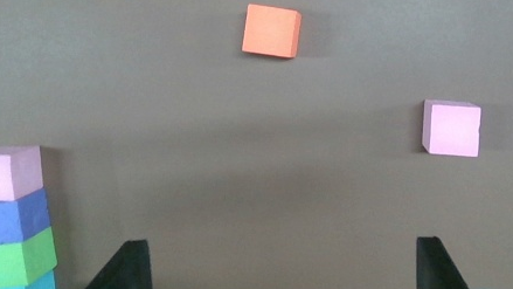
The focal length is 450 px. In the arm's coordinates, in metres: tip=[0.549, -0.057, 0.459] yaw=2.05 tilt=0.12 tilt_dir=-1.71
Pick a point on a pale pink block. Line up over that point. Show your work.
Pale pink block: at (450, 123)
Where the gripper would land: (336, 105)
Gap right in the image ≈ 0.142 m
Gap up in the image ≈ -0.016 m
Image right, in the arm's axes = (cos(yaw), sin(yaw)) = (cos(2.05), sin(2.05)) = (-0.461, 0.887)
Image up, in the arm's axes = (-sin(yaw), cos(yaw)) = (-0.887, -0.461)
Move = gap right × image right + gap up × image up = 0.142 × (-0.461, 0.887) + (-0.016) × (-0.887, -0.461) = (-0.051, 0.133) m
Target = tip + move = (0.549, -0.057) + (-0.051, 0.133) = (0.498, 0.076) m
Distance to move = √((-0.051)² + 0.133²) = 0.142 m
Already lined up (within 0.02 m)? 0.142 ≥ 0.02, so no
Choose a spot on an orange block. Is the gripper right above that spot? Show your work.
Orange block: at (271, 27)
Where the gripper would land: (336, 105)
Gap right in the image ≈ -0.077 m
Gap up in the image ≈ 0.105 m
Image right, in the arm's axes = (cos(yaw), sin(yaw)) = (cos(2.05), sin(2.05)) = (-0.461, 0.887)
Image up, in the arm's axes = (-sin(yaw), cos(yaw)) = (-0.887, -0.461)
Move = gap right × image right + gap up × image up = -0.077 × (-0.461, 0.887) + 0.105 × (-0.887, -0.461) = (-0.058, -0.117) m
Target = tip + move = (0.549, -0.057) + (-0.058, -0.117) = (0.491, -0.174) m
Distance to move = √((-0.058)² + (-0.117)²) = 0.131 m
Lined up (within 0.02 m)? 0.131 ≥ 0.02, so no
